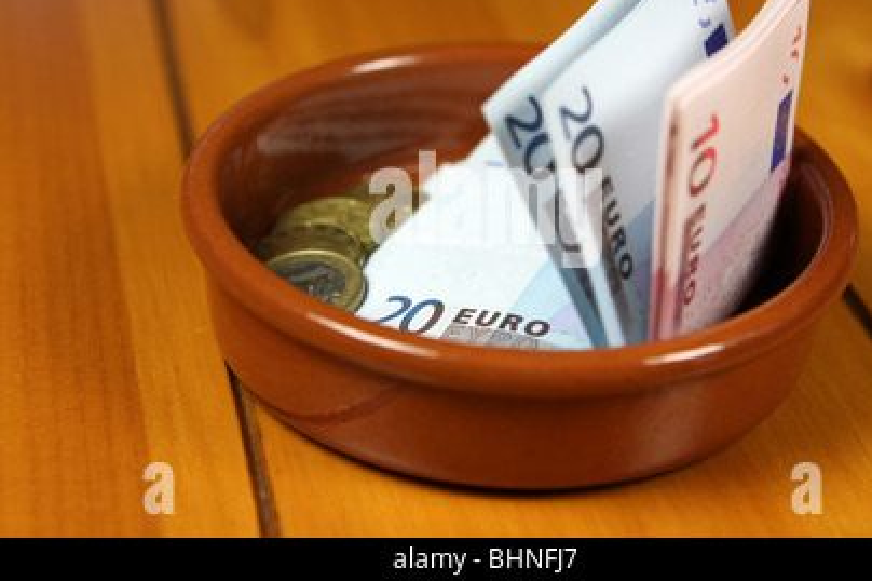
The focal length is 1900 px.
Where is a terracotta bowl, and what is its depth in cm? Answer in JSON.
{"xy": [447, 376], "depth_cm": 34.4}
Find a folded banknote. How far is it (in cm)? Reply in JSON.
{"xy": [726, 167], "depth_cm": 36.2}
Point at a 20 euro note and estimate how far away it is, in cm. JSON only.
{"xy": [631, 130], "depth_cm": 36.8}
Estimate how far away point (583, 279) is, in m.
0.371
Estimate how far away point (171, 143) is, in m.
0.486
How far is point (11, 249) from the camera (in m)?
0.441
